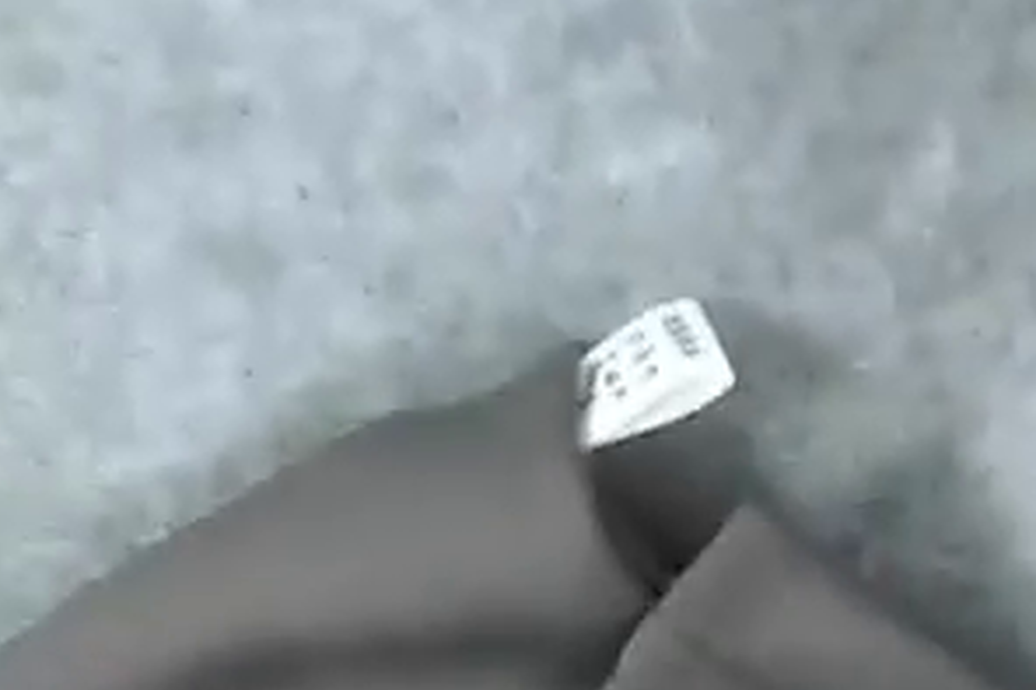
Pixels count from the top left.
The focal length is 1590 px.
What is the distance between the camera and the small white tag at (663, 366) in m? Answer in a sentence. The range from the camera to the small white tag at (663, 366) is 0.149 metres.
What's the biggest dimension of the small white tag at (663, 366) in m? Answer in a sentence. Judging from the image, the small white tag at (663, 366) is about 0.015 metres long.
